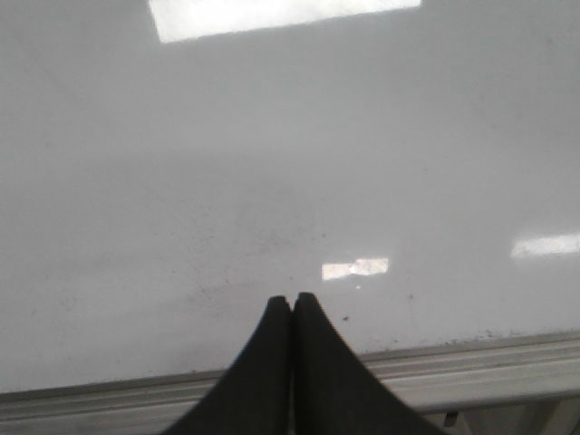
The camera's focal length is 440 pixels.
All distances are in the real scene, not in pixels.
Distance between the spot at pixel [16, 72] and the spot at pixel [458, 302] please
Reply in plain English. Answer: Around 0.176 meters, point to point.
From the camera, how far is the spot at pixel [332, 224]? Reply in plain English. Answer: Roughly 0.158 meters from the viewpoint.
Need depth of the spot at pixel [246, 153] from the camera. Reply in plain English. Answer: It's about 0.160 meters away.
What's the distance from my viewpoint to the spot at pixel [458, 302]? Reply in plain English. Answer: That's 0.155 meters.
